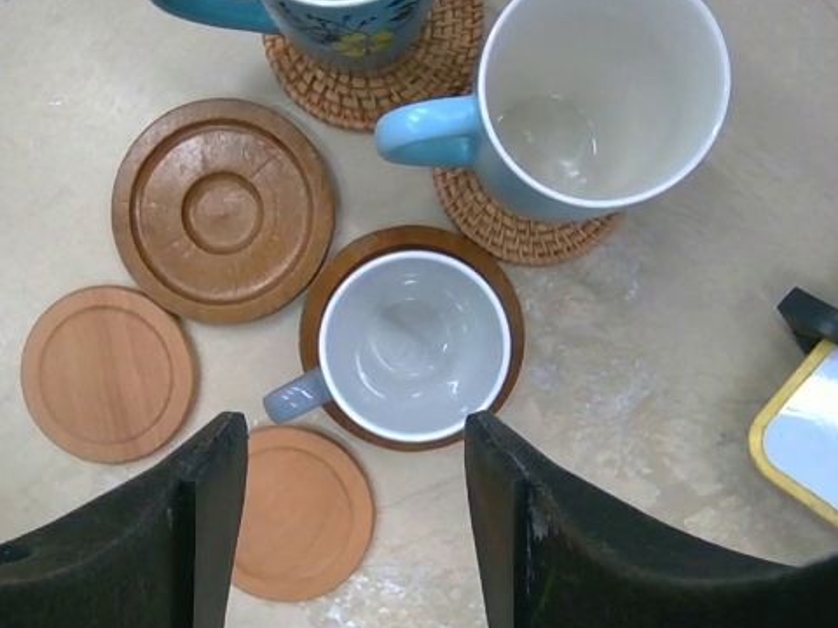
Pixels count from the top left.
The gap from the gripper tips to the light blue cup seen at 358,11 is around 0.15 m.
